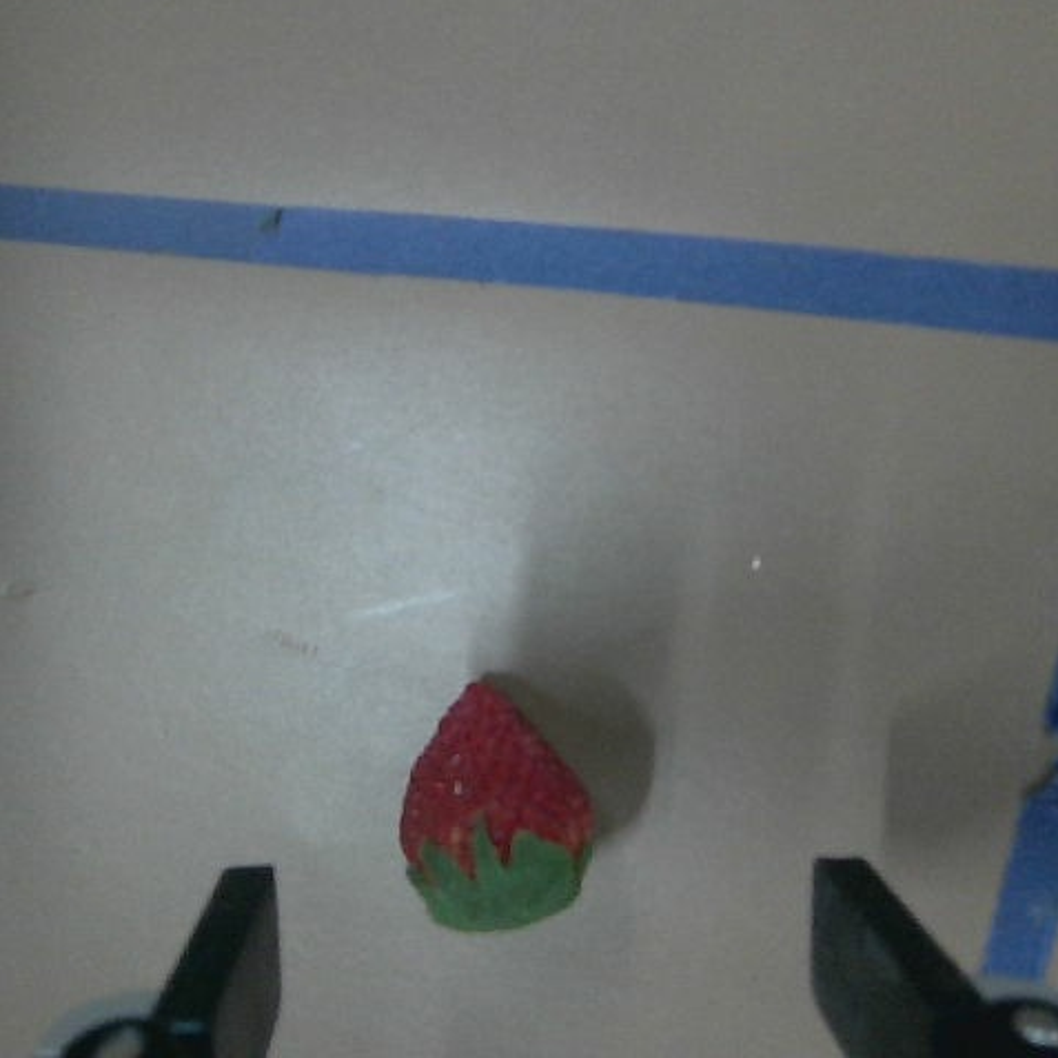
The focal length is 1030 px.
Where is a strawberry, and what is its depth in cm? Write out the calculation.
Pixel: (495, 819)
Edges: (423, 752), (558, 908)
Apparent span = √((558 − 423)² + (908 − 752)²) = 206 px
True span ≈ 3.3 cm
Depth = focal length × true span / apparent span = 1030 × 3.3 / 206 = 16.5 cm
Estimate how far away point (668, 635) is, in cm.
17.0
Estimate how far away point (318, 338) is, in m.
0.179
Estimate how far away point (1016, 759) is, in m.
0.159
